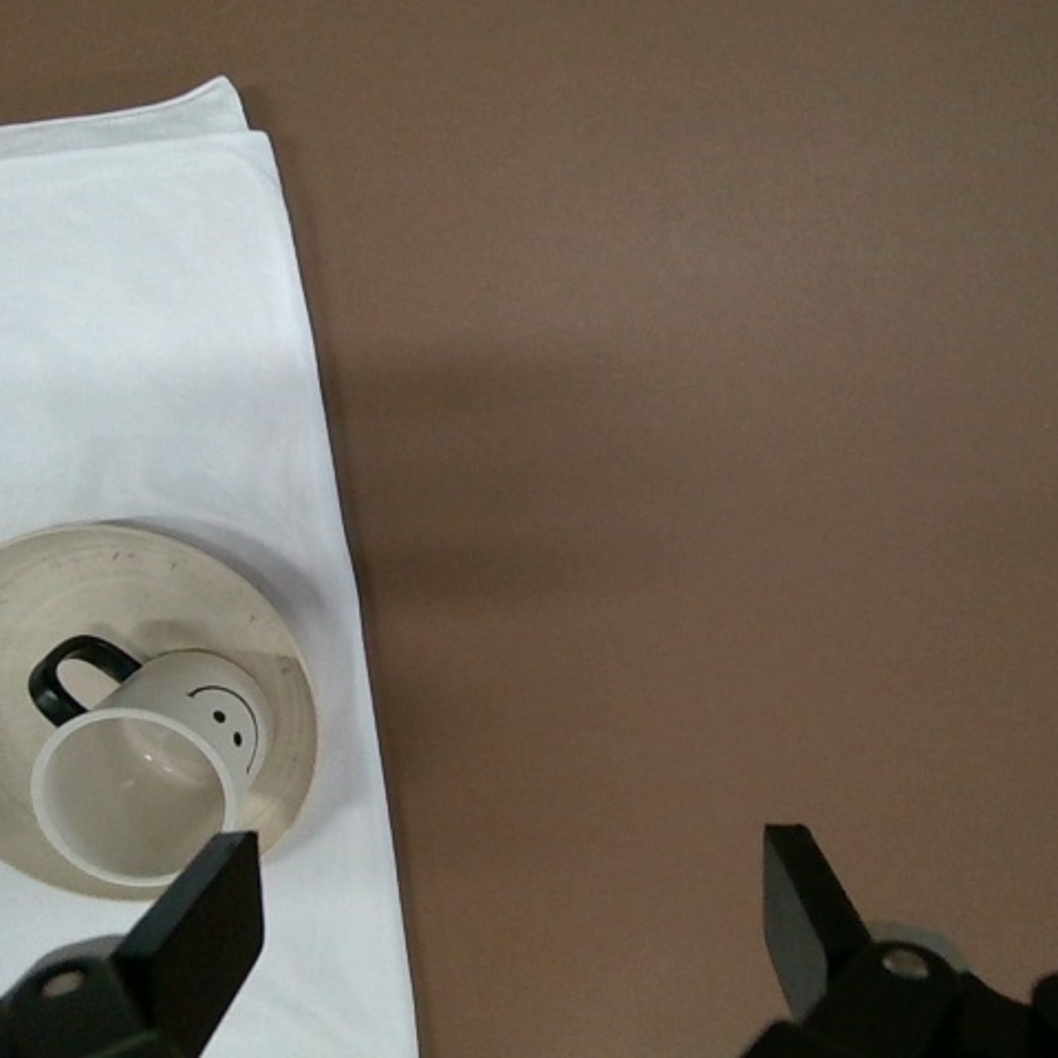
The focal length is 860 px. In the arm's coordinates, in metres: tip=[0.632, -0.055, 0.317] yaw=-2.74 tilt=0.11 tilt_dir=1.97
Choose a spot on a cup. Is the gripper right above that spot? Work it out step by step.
Cup: at (146, 770)
Where the gripper would land: (544, 514)
Gap right in the picture ≈ -0.233 m
Gap up in the picture ≈ -0.148 m
Picture right, in the arm's axes = (cos(yaw), sin(yaw)) = (cos(-2.74), sin(-2.74)) = (-0.920, -0.391)
Picture up, in the arm's axes = (-sin(yaw), cos(yaw)) = (0.391, -0.920)
Move = gap right × picture right + gap up × picture up = -0.233 × (-0.920, -0.391) + (-0.148) × (0.391, -0.920) = (0.156, 0.227) m
New position = tip + move = (0.632, -0.055) + (0.156, 0.227) = (0.788, 0.172) m
Distance to move = √(0.156² + 0.227²) = 0.275 m
Lined up (within 0.02 m)? 0.275 ≥ 0.02, so no
